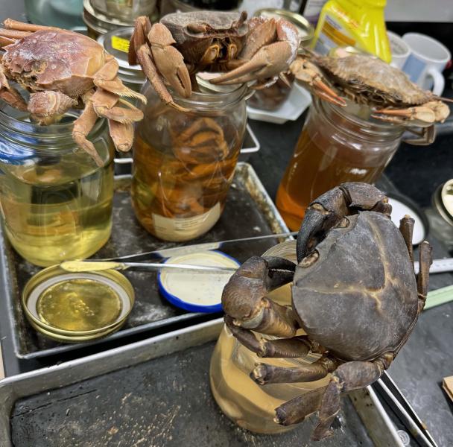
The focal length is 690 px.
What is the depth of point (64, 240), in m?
0.607
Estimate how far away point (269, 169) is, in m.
0.800
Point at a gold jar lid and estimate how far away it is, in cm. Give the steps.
Location: (77, 302)
Edges: (22, 304), (132, 302)
Apparent size = sqrt((132 - 22)**2 + (304 - 302)**2) = 110 px
Actual size ~ 9.2 cm
Distance = focal length * actual size / apparent size = 690 * 9.2 / 110 = 57.7 cm
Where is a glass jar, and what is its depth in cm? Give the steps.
Location: (241, 367)
Edges: (245, 427), (284, 242)
Apparent size = sqrt((284 - 245)**2 + (427 - 242)**2) = 189 px
Actual size ~ 14.6 cm
Distance = focal length * actual size / apparent size = 690 * 14.6 / 189 = 53.3 cm
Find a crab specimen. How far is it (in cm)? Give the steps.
Location: (331, 301)
Edges: (276, 419), (387, 203)
Apparent size = sqrt((387 - 276)**2 + (419 - 203)**2) = 243 px
Actual size ~ 16.5 cm
Distance = focal length * actual size / apparent size = 690 * 16.5 / 243 = 46.9 cm
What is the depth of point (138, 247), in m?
0.657
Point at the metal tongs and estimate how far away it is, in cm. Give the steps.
Location: (403, 410)
Edges: (379, 378), (431, 446)
Apparent size = sqrt((431 - 379)**2 + (446 - 378)**2) = 86 px
Actual size ~ 7.2 cm
Distance = focal length * actual size / apparent size = 690 * 7.2 / 86 = 57.8 cm
